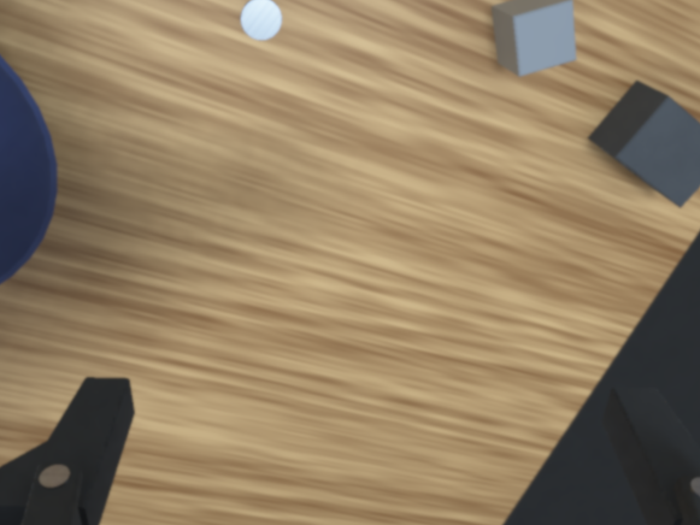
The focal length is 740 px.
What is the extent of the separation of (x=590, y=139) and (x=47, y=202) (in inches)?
11.54

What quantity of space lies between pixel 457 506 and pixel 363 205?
0.872 feet

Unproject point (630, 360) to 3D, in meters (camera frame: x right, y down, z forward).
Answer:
(0.620, 0.218, 1.665)

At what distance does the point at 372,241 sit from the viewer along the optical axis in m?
0.433

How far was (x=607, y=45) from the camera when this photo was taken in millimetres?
405

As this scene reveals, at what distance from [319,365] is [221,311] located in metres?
0.076

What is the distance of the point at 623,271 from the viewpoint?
0.481m

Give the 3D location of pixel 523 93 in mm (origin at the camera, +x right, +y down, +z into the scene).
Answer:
(94, -92, 408)

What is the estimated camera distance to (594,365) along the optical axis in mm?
516

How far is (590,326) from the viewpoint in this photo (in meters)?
0.499

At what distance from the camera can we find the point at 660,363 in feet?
5.535

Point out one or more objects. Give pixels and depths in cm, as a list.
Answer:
- block (534, 31): 36.1 cm
- coin (260, 18): 35.9 cm

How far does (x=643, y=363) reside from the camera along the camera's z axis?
1.677 m

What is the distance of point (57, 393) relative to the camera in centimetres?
43.9

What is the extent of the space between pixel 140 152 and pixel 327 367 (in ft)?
0.593
